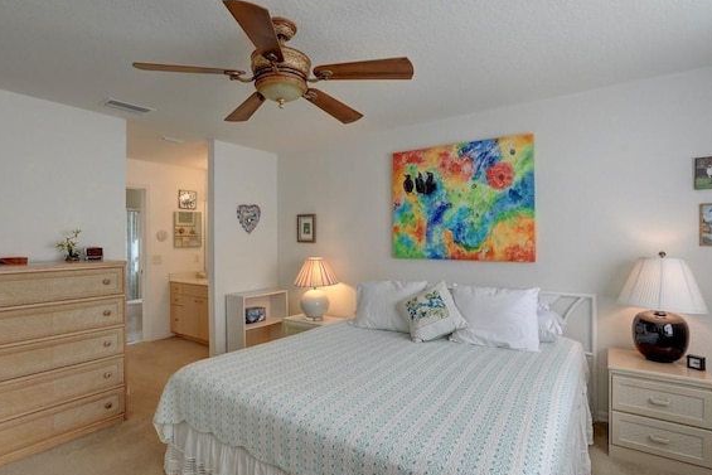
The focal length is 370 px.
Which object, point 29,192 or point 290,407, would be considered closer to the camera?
point 290,407

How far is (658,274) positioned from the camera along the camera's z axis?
7.36 ft

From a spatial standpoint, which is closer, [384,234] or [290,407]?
[290,407]

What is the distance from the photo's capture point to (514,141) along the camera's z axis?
2.96 m

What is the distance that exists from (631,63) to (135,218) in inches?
221

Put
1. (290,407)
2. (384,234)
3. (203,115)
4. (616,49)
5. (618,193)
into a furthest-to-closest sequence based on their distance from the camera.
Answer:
(384,234) → (203,115) → (618,193) → (616,49) → (290,407)

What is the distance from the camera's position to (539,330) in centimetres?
256

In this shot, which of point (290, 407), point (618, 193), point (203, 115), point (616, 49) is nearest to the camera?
point (290, 407)

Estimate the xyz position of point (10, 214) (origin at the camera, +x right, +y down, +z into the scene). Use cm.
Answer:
(-246, -16, 261)

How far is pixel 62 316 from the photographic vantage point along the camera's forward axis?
8.30 ft

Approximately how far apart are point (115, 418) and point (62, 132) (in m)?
2.24

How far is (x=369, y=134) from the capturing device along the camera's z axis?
3.73 metres

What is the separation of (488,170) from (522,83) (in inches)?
28.2

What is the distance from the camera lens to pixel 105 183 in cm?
310

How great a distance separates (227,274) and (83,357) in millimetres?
1532

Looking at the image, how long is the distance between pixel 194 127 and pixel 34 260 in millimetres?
1654

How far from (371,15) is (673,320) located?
2.52 metres

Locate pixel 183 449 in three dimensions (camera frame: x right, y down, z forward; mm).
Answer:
(-950, 1166, 2018)

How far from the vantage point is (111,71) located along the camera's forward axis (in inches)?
90.9

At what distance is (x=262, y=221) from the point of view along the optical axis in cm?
439

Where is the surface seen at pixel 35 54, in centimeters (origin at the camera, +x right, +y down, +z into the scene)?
(-183, -105, 211)

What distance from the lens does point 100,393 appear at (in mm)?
2699

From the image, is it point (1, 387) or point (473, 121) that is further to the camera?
point (473, 121)
